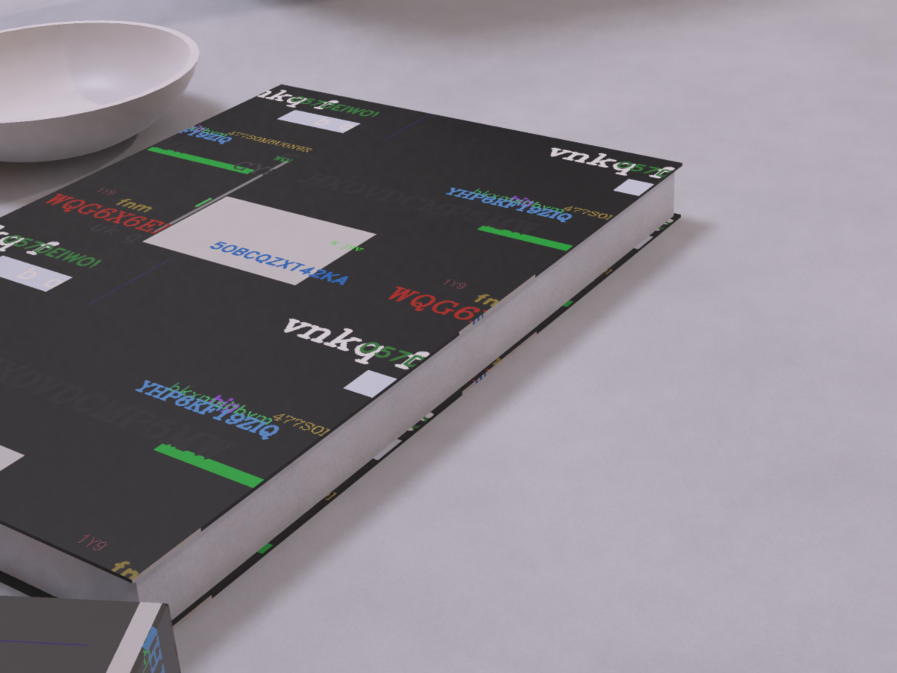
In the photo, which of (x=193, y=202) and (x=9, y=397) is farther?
(x=193, y=202)

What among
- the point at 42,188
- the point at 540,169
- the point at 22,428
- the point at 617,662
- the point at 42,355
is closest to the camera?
the point at 617,662

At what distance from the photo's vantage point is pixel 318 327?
372 millimetres

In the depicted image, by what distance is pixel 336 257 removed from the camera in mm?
407

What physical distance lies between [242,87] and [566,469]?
0.298m

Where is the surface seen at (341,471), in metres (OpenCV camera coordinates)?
(-0.024, 0.031, 0.341)

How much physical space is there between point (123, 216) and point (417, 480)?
0.484 feet

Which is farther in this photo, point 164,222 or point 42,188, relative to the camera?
point 42,188

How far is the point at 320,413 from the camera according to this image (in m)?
0.336

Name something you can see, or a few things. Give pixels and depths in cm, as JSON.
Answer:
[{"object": "book", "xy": [273, 324], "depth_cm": 37.5}]

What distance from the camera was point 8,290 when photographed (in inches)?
15.73

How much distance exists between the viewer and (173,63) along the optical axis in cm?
56.4

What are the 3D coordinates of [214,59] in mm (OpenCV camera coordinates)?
(-98, -116, 622)

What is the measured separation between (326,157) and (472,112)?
9.7 cm

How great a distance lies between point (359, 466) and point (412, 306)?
0.052 meters

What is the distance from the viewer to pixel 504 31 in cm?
63.7

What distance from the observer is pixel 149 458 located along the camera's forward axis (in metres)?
0.324

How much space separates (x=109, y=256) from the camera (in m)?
0.415
